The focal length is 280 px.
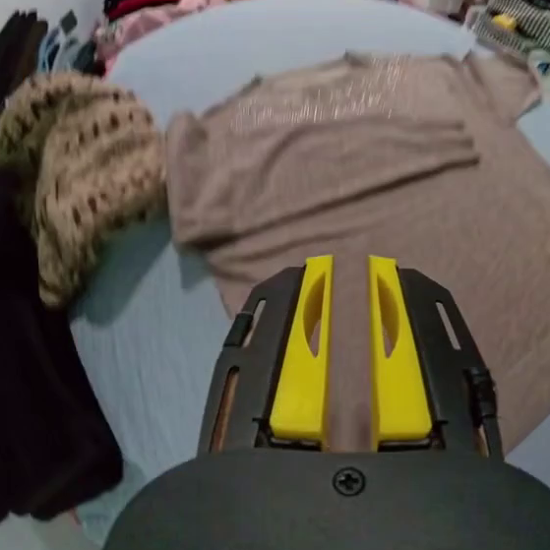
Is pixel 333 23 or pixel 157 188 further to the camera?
pixel 333 23

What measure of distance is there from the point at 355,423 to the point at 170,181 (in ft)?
1.214

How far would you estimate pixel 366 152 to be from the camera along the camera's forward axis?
1.128 feet

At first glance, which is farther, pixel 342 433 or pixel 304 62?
pixel 304 62

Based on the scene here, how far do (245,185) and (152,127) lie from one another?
0.618ft

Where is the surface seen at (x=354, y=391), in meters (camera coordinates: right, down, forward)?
(0.077, 0.120, 0.263)

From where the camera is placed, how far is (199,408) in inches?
11.61

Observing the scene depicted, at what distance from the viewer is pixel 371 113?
36.6 centimetres

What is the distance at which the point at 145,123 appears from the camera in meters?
0.375

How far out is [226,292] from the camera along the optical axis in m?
0.325

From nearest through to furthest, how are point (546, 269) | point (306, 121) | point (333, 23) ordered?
point (546, 269), point (306, 121), point (333, 23)

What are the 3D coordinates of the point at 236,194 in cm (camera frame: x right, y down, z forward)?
(-5.3, -10.3, 35.7)

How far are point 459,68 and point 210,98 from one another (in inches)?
19.62

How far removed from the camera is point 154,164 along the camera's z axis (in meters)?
0.362

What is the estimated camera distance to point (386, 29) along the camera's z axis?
461 millimetres

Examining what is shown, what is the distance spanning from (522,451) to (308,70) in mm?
677

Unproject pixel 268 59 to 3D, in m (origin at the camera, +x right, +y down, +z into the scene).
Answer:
(-0.041, -0.431, 0.470)

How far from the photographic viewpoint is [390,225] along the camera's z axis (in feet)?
1.013

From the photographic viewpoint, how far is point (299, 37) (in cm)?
48.6

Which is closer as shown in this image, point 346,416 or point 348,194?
point 346,416

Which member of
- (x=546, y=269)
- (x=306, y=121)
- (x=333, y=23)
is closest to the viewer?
(x=546, y=269)

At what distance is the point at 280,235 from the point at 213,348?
151 millimetres

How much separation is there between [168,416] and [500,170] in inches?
22.04
